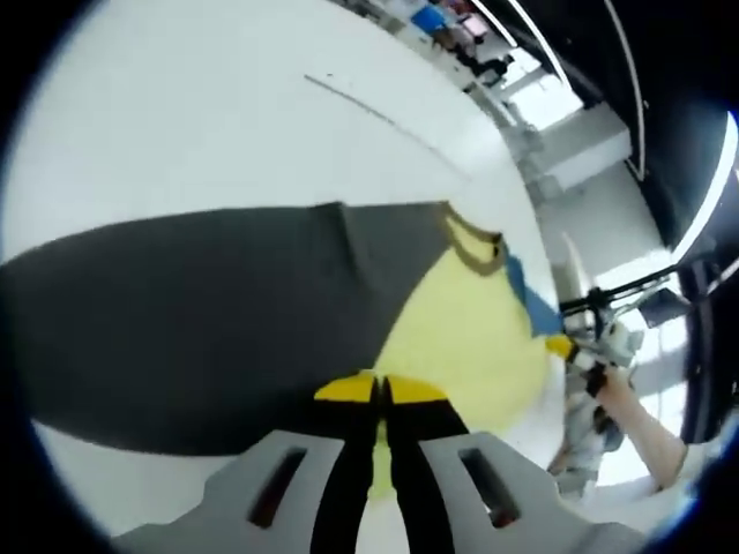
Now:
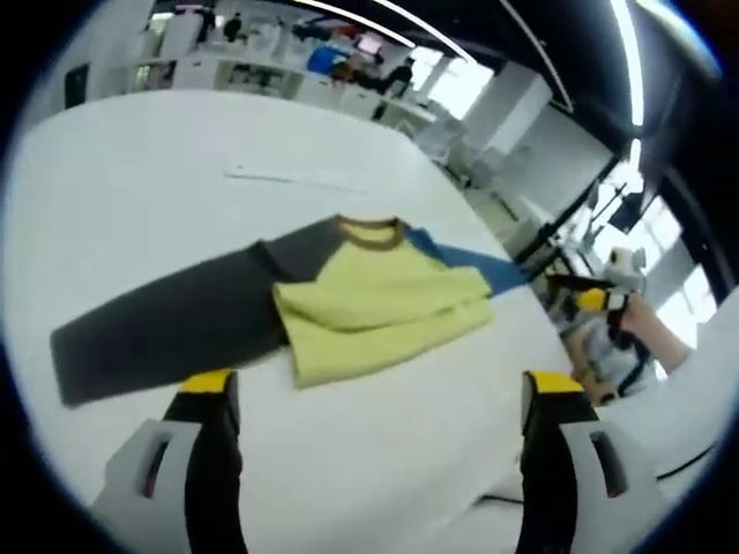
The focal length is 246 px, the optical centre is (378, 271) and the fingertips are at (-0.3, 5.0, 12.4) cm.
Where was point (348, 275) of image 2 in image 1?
[443, 295]
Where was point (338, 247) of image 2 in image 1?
[442, 252]
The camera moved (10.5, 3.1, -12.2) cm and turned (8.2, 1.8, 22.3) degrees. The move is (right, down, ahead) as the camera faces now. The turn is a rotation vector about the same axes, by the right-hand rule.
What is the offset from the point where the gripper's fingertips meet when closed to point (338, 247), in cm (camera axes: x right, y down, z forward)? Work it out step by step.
Same point in image 1: (442, 252)
Lens distortion: small
Corrected for the turn = (442, 252) rotated by (-8.2, -1.8, -22.3) degrees = (428, 265)
Disparity in x = 428 - 338 = 90 px
Pixels from centre = 428 - 378 = 50 px
Depth = (focal length * move right - pixels from centre * move ahead) / disparity = (246 * 10.5 - 50 * (-12.2)) / 90 = (2583 - (-610)) / 90 = 3193 / 90 = 35.5 cm
Right of the camera = (x - centre x) * depth / focal length = (338 - 378) * 35.5 / 246 = -5.8 cm
Down from the camera = (y - centre y) * depth / focal length = (247 - 271) * 35.5 / 246 = -3.5 cm
From the fingertips = (right, down, depth) - fingertips = (-5.8, -3.5, 35.5) - (-0.3, 5.0, 12.4) = (-5.5, -8.5, 23.1) cm
Between the fingers? no
